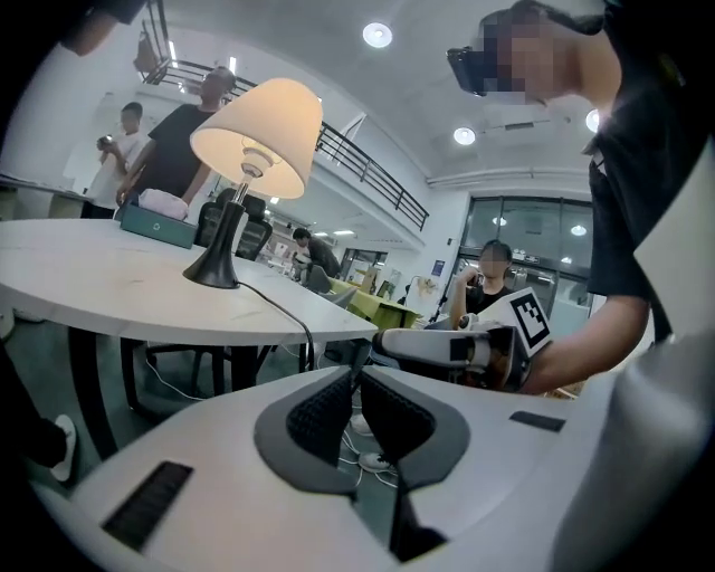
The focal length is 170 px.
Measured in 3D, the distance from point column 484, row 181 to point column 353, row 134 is 12.1 feet.
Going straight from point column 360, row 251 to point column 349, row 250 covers 1.4 feet.
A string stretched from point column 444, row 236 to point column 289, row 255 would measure 13.5 feet.
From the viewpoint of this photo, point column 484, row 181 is 11.7 feet away.
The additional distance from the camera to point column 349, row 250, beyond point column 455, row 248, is 6.6 feet.
